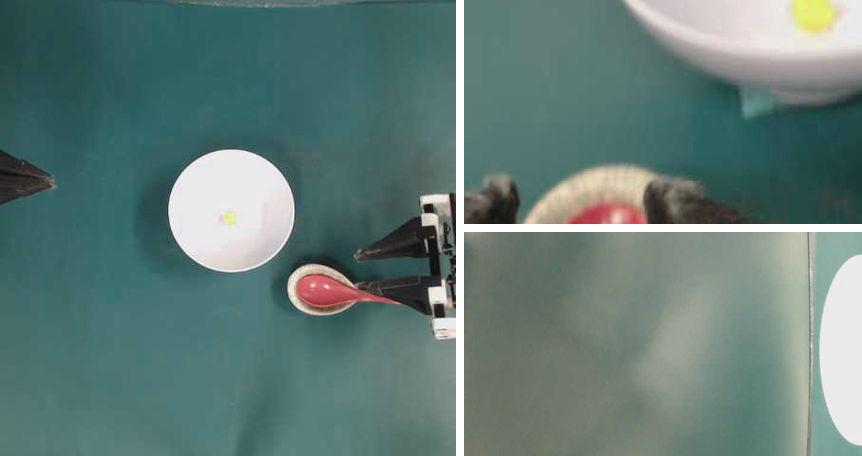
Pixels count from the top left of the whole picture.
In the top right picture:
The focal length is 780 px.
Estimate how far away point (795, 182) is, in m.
0.288
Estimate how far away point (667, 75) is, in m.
0.338
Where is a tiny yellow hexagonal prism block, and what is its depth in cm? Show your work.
Position in the image: (810, 8)
Edges: (794, 16), (834, 3)
Size in pixels = √((834 - 794)² + (16 - 3)²) = 42 px
Real size ≈ 1.6 cm
Distance from the camera = focal length · real size / size in pixels = 780 · 1.6 / 42 = 29.7 cm
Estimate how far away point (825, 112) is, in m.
0.306
